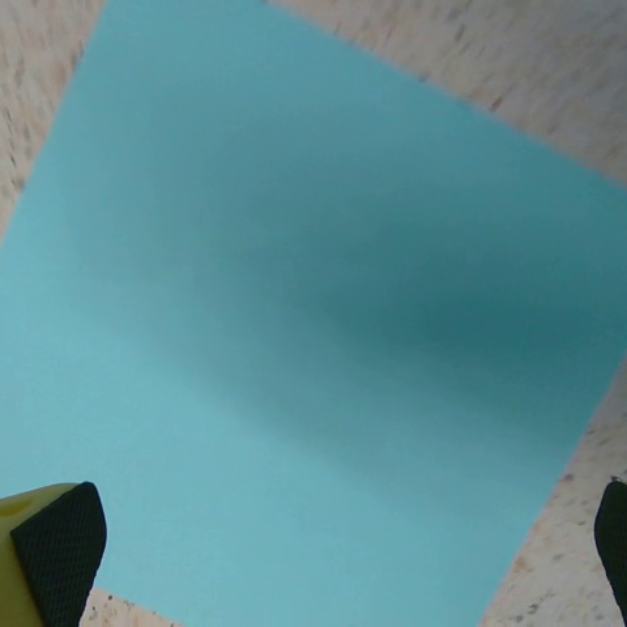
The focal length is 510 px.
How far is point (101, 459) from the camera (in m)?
0.168
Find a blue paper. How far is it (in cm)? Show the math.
Pixel: (301, 306)
Edge pixels: (14, 219), (562, 467)
Span in the image = √((562 - 14)² + (467 - 219)²) = 602 px
Physical span ≈ 19.6 cm
Distance from the camera = focal length · physical span / span in the image = 510 · 19.6 / 602 = 16.6 cm
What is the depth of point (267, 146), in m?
0.159
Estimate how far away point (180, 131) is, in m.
0.158
